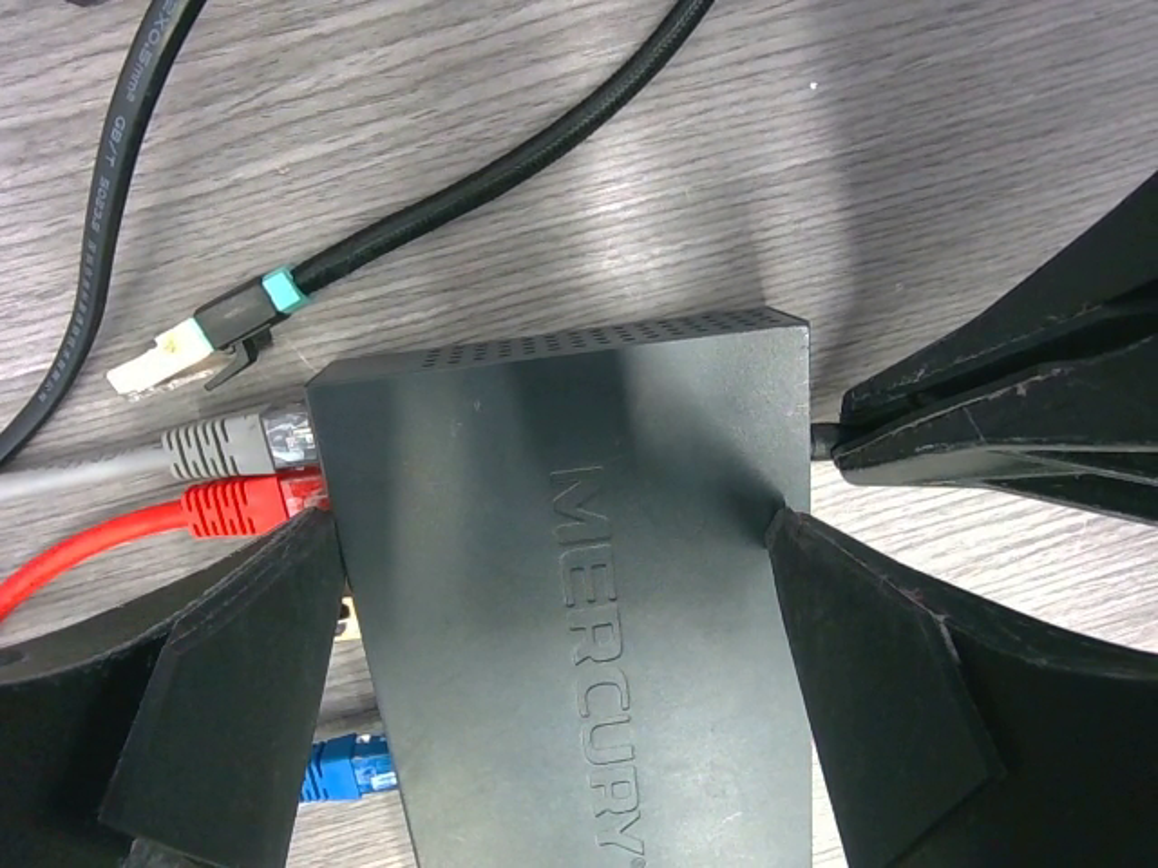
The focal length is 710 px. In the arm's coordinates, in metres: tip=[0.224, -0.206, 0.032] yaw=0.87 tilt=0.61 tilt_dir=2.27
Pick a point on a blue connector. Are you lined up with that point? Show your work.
Blue connector: pixel (344, 769)
Going straight down, the gripper lands at: (564, 524)
Gap right in the image ~ -0.053 m
Gap up in the image ~ -0.064 m
Image right, in the arm's axes = (cos(yaw), sin(yaw)) = (cos(0.87), sin(0.87)) = (0.645, 0.764)
Image up, in the arm's axes = (-sin(yaw), cos(yaw)) = (-0.764, 0.645)
Move = gap right * image right + gap up * image up = -0.053 * (0.645, 0.764) + (-0.064) * (-0.764, 0.645) = (0.015, -0.082) m
Target = tip + move = (0.224, -0.206) + (0.015, -0.082) = (0.239, -0.288) m
Length of the move = sqrt(0.015**2 + (-0.082)**2) = 0.083 m
Lined up (within 0.02 m)? 0.083 >= 0.02, so no
